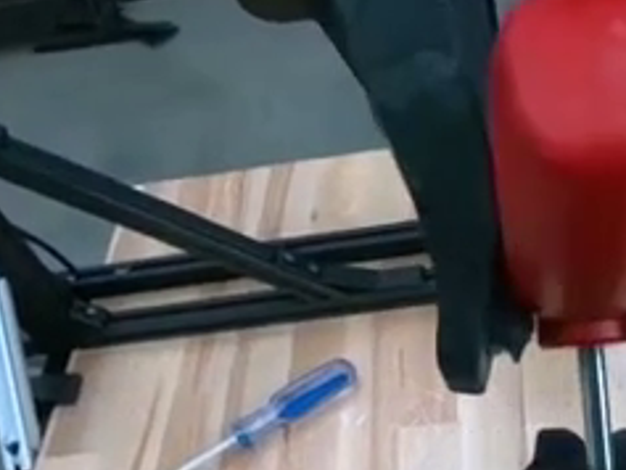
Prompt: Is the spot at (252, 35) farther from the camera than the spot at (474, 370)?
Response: yes

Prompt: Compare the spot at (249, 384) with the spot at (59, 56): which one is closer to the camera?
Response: It's the spot at (249, 384).

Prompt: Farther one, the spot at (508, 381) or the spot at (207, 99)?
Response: The farther one is the spot at (207, 99).

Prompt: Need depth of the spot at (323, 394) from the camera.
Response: About 61.5cm.

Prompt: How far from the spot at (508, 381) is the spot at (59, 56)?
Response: Around 240.9cm.

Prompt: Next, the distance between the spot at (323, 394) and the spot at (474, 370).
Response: They're about 54.2cm apart.

